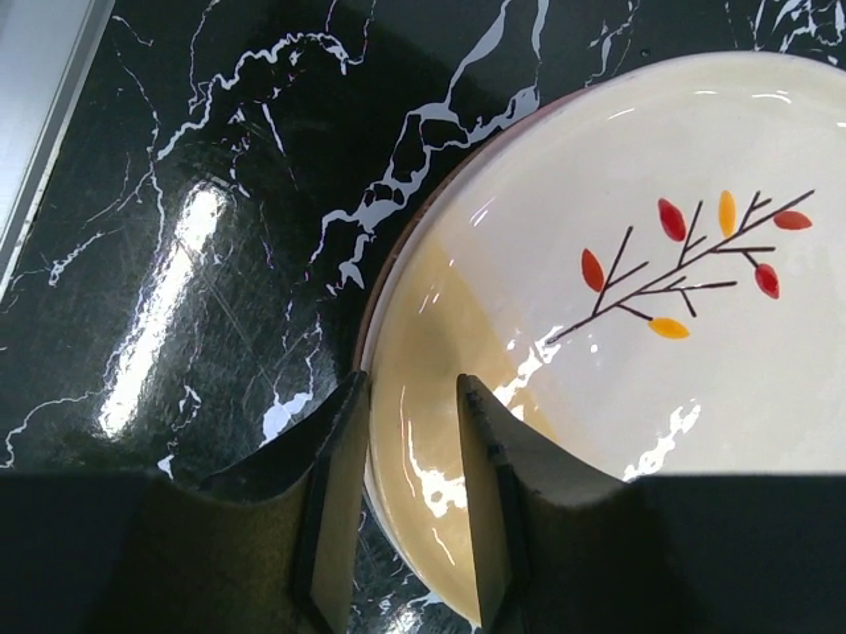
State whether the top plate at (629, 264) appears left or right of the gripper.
right
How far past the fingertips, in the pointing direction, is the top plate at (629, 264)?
About 3.1 cm along the axis.
